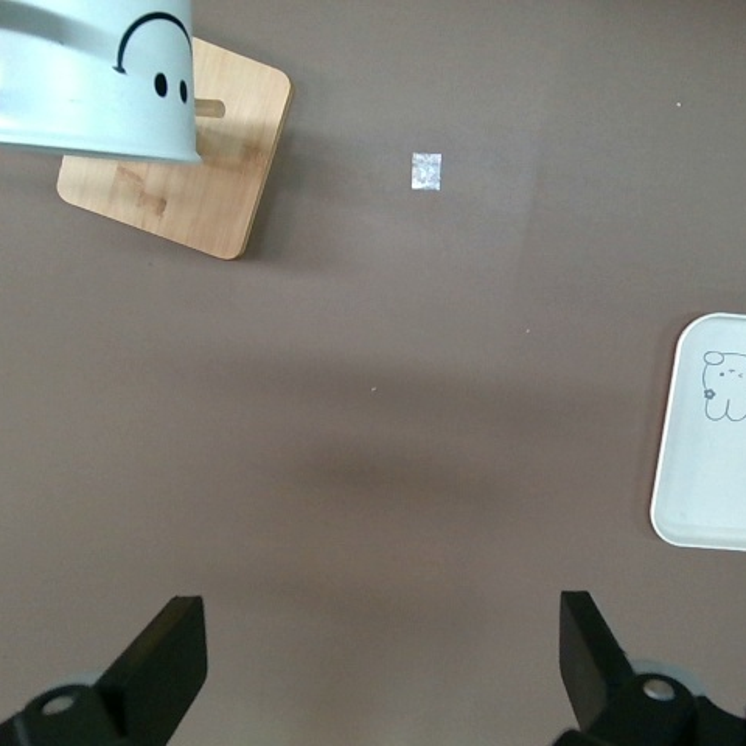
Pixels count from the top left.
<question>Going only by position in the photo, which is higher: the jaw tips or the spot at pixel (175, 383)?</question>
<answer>In the photo, the spot at pixel (175, 383) appears higher than the jaw tips.</answer>
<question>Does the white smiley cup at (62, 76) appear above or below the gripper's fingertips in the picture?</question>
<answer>In the picture, the white smiley cup at (62, 76) is above the gripper's fingertips.</answer>
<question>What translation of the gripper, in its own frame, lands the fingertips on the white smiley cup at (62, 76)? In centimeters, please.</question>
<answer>The TCP reaches the white smiley cup at (62, 76) after a tool-frame translation of 13 cm left, 17 cm up and 8 cm forward.</answer>
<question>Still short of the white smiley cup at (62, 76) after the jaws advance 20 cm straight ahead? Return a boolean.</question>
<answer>False</answer>
